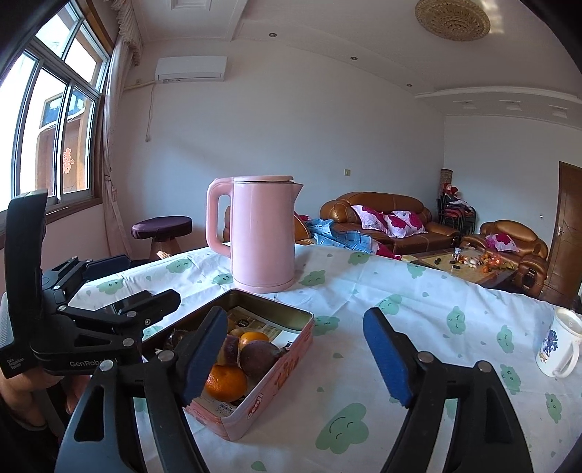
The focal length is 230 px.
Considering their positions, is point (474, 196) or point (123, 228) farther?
point (474, 196)

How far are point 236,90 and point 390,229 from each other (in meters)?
2.43

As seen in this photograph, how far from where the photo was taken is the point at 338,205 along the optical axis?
2.67 metres

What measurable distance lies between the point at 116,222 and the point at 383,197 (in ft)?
10.84

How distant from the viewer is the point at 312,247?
0.56 meters

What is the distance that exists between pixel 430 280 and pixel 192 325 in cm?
44.2

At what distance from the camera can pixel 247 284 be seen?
445 mm

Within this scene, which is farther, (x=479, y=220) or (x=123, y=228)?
(x=479, y=220)

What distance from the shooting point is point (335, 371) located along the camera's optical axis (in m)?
0.24

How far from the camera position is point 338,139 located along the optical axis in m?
2.77

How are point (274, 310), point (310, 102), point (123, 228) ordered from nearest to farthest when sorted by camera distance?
point (274, 310) < point (123, 228) < point (310, 102)

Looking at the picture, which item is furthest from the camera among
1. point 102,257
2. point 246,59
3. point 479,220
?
point 479,220

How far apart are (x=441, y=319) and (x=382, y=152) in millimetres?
3301

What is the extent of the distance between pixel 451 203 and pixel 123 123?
494.4cm

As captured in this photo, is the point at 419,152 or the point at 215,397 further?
the point at 419,152

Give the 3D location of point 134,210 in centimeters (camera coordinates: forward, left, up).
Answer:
(203.7, 172.4, 31.8)

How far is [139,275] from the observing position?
0.41 metres

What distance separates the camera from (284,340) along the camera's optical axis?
301 mm

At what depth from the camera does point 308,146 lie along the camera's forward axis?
2.64 m

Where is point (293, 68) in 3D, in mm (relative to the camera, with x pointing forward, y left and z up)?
(2299, -25, 2159)

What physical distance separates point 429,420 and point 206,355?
0.09 meters

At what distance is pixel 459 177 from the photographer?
340.7 centimetres

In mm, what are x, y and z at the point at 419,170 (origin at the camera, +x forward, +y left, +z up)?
(3448, -2296, 1226)
